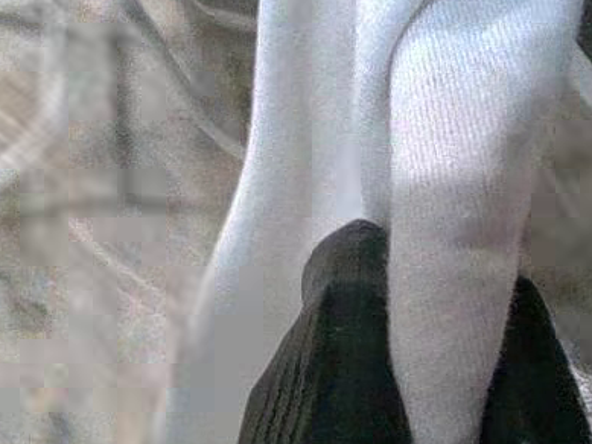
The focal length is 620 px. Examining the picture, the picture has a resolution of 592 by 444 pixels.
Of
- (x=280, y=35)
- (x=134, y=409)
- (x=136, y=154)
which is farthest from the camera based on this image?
(x=136, y=154)

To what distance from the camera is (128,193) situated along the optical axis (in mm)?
1015

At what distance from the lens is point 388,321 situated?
2.42 inches

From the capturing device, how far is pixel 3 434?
80.1cm

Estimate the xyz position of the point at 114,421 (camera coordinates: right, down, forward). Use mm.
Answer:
(-231, 258, 817)

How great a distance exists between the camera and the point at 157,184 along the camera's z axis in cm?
103.6

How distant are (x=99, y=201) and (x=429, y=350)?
0.994 m

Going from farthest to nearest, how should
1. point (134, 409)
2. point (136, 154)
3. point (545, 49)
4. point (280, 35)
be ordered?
point (136, 154)
point (134, 409)
point (280, 35)
point (545, 49)

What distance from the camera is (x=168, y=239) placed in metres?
0.976

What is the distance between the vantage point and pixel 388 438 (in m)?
0.054

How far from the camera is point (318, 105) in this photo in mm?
102

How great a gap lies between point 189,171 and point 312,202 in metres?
0.974

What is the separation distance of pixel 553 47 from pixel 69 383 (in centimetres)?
87.2

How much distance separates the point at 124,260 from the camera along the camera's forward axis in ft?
3.100

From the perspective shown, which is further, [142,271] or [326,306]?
[142,271]

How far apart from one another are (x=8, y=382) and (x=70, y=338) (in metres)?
0.090

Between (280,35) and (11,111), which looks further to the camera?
(11,111)

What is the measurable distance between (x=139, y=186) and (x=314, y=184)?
0.958 meters

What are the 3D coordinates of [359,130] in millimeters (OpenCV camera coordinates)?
(8, -12, 78)

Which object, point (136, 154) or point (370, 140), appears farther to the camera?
point (136, 154)

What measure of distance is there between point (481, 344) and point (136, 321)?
880 mm

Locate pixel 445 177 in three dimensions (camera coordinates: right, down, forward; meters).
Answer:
(0.014, -0.004, 0.059)

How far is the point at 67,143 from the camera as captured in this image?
3.472ft
